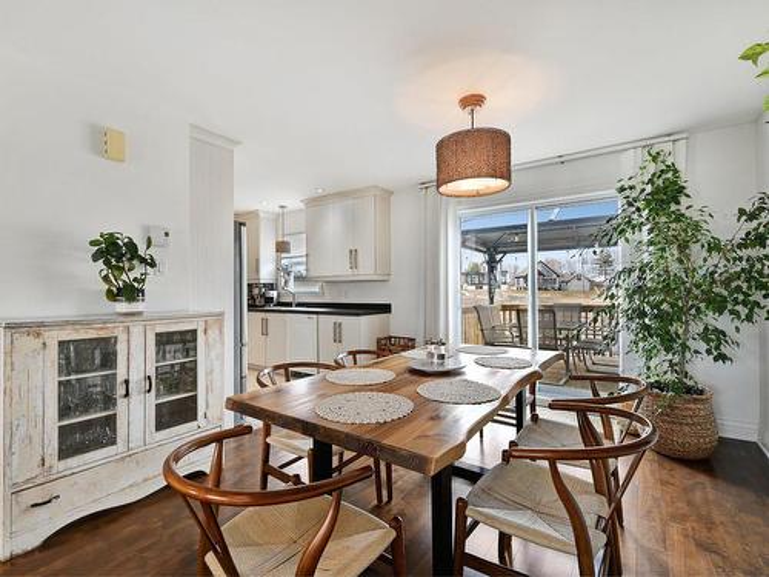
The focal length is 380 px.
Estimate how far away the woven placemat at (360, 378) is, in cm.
181.8
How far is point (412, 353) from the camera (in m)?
2.407
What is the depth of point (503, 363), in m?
2.088
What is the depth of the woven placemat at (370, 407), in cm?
135.1
